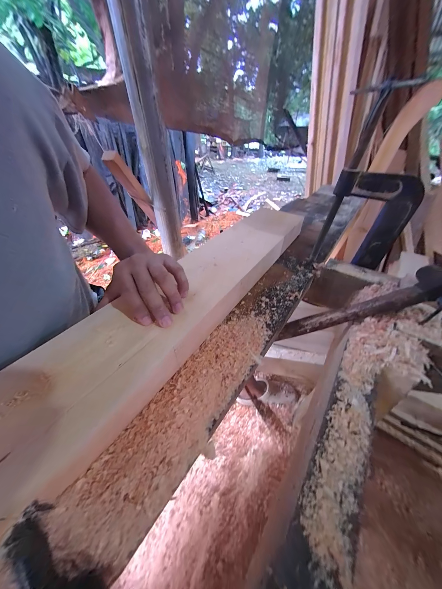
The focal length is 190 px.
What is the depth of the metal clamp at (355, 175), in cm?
31.9
